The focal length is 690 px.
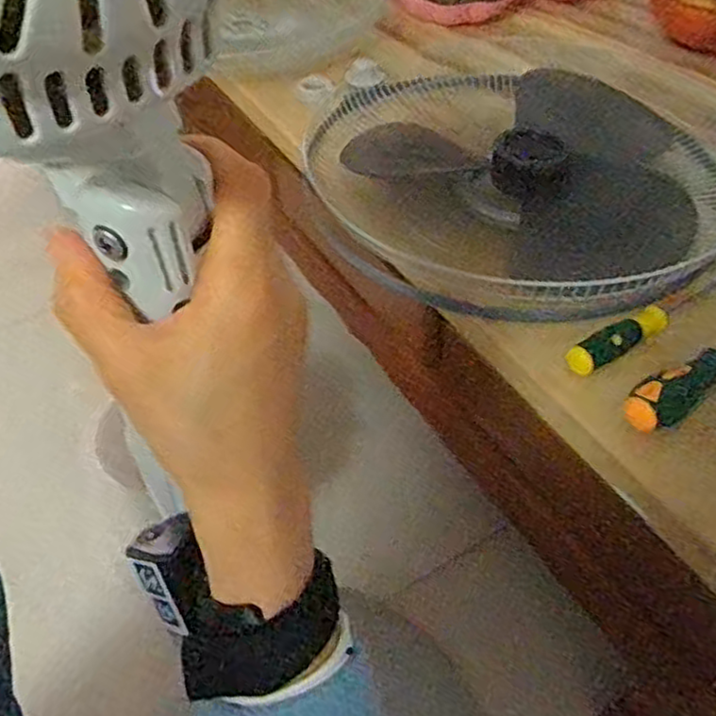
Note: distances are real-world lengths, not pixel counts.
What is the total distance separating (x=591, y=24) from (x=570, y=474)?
67.8 centimetres

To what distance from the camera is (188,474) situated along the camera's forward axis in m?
0.24

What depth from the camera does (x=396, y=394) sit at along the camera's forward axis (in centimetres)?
106.1

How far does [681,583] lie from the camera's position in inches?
25.39

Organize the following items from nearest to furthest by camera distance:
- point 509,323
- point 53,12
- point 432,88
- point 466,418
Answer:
point 53,12, point 509,323, point 432,88, point 466,418

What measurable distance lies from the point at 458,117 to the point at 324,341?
1.436 ft

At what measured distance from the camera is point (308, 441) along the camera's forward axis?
1.14 meters

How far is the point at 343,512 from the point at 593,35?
0.82 meters

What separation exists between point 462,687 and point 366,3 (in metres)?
0.96

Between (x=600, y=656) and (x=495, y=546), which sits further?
(x=495, y=546)

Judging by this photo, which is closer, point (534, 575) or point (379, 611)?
point (534, 575)

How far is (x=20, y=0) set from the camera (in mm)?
113

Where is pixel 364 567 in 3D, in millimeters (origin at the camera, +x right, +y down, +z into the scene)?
(10, 308, 1042)

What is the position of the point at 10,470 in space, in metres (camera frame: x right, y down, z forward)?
(-0.581, 0.187, 1.184)

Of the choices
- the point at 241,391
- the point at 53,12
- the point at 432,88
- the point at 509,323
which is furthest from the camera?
the point at 432,88

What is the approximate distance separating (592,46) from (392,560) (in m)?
0.81

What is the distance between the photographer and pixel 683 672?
641 millimetres

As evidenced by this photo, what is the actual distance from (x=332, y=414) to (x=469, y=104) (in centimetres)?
53.1

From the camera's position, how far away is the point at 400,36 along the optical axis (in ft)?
3.24

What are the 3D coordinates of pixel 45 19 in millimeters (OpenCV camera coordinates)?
(-54, -59, 118)

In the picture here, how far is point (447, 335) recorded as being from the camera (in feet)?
3.01

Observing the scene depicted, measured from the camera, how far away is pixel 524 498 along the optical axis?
0.88m

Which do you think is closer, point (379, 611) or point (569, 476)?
point (569, 476)
